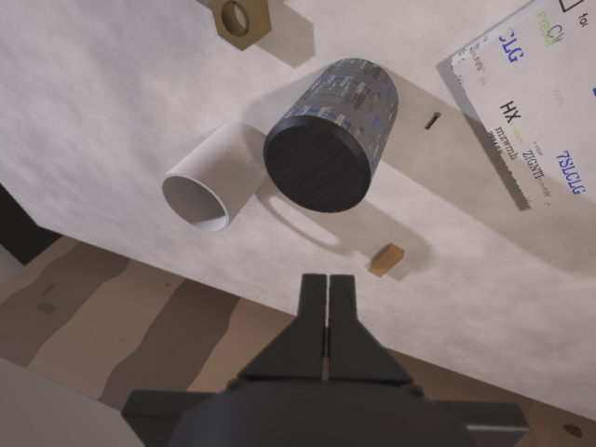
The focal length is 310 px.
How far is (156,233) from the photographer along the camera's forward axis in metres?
0.584

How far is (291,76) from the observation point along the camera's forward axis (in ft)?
0.920

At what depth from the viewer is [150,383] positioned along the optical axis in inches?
23.66

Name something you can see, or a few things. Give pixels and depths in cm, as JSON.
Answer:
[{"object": "block", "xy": [386, 260], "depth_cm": 37.8}, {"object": "mug", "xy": [221, 173], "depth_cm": 28.9}, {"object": "nut", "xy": [233, 25], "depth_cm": 26.1}, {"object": "bolt", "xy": [433, 120], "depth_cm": 25.1}, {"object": "can", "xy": [333, 137], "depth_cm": 17.7}]

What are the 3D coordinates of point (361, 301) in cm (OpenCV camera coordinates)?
(10.2, 12.2, 48.5)

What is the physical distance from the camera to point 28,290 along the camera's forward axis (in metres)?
0.741

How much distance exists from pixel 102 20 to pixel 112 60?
0.040 meters

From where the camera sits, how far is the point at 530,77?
7.47 inches

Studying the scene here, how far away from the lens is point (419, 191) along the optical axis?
30.7cm

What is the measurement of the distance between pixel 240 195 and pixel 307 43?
143 mm

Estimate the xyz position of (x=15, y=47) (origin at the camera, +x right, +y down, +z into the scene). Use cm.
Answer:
(-32.2, -20.2, 39.6)

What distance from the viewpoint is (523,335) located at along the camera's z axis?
1.293 feet

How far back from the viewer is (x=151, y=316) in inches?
27.24

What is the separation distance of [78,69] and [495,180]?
1.499ft
